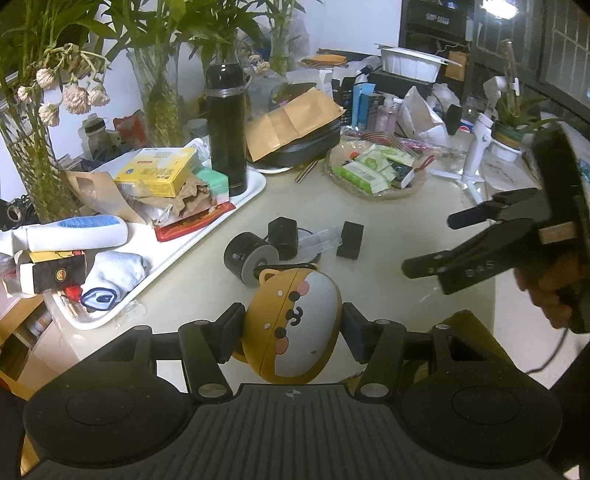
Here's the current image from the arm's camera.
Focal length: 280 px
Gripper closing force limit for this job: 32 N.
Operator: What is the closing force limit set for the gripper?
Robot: 32 N
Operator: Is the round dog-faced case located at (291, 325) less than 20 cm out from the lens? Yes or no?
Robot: Yes
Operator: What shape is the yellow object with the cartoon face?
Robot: Rounded oval with small ears
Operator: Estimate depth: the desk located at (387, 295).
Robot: 34.1 cm
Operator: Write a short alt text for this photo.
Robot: A black gripper closes in on a yellow animal-faced object on a cluttered cream table with plants in vases behind.
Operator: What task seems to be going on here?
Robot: Picking up an object from a cluttered table
